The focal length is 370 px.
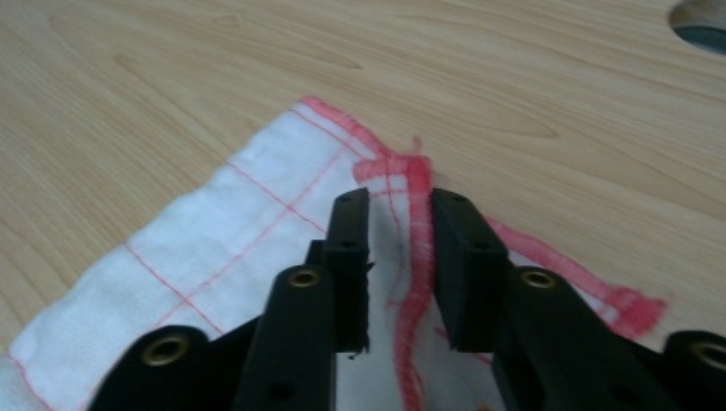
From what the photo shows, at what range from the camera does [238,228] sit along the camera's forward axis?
0.427ft

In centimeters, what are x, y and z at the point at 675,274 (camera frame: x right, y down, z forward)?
(9.8, 2.2, 11.6)

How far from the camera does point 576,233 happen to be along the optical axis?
12.8 cm

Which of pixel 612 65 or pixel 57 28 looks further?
pixel 57 28

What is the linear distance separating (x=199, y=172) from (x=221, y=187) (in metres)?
0.02

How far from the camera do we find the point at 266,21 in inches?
8.85

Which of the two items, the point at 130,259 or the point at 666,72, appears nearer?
the point at 130,259

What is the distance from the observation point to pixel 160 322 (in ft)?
0.35

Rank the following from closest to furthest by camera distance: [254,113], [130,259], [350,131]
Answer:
1. [130,259]
2. [350,131]
3. [254,113]

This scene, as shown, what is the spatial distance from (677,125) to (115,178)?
0.24 metres

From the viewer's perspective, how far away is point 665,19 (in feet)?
0.59

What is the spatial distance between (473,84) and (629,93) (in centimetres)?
6.5

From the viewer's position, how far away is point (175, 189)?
0.16 metres

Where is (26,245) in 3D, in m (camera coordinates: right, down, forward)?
(-0.141, 0.017, 0.155)

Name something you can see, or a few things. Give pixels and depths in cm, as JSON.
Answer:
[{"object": "cloth", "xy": [257, 232], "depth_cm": 12.8}]

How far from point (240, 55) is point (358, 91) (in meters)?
0.08

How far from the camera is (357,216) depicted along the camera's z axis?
0.09 metres

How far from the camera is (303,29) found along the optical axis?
0.704 ft
